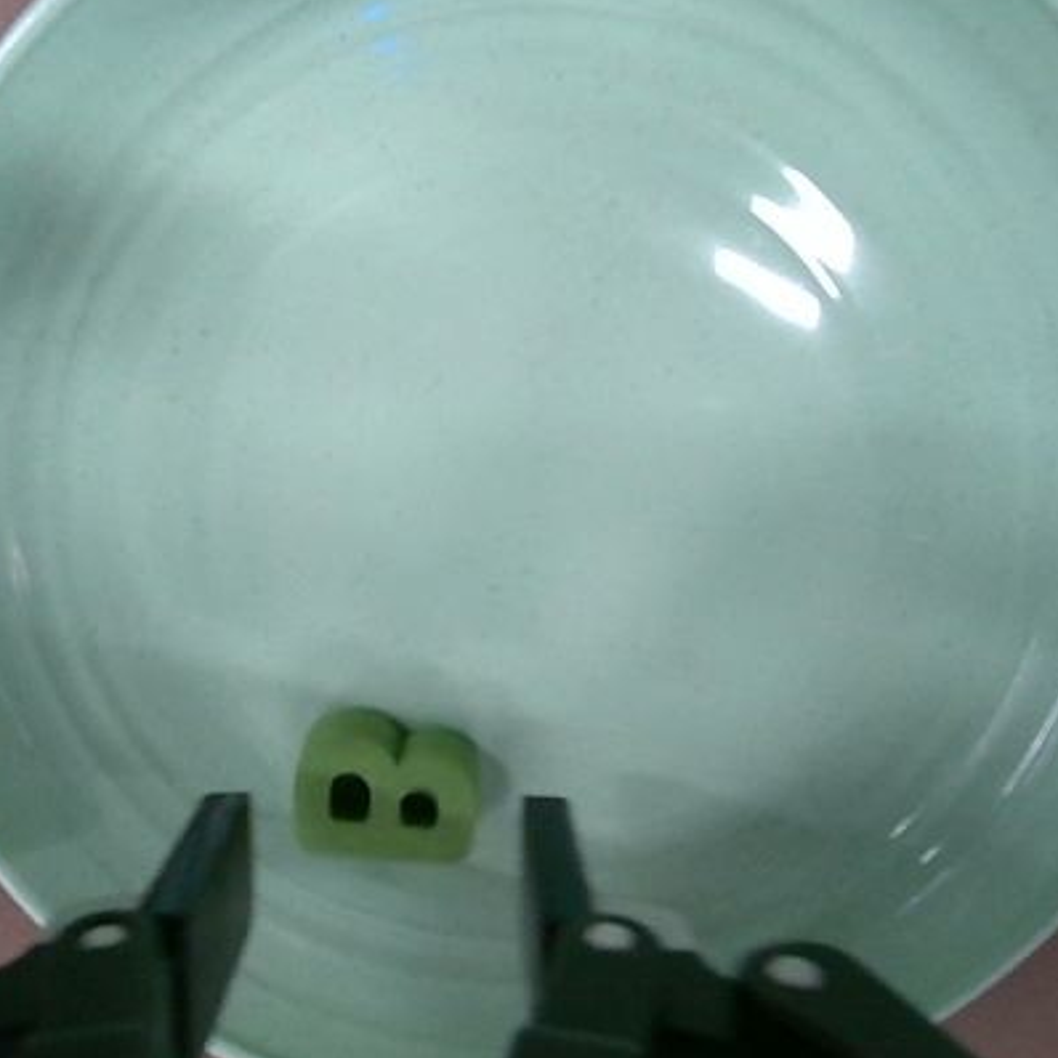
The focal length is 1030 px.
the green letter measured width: 3.1 cm.
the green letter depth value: 17.1 cm.
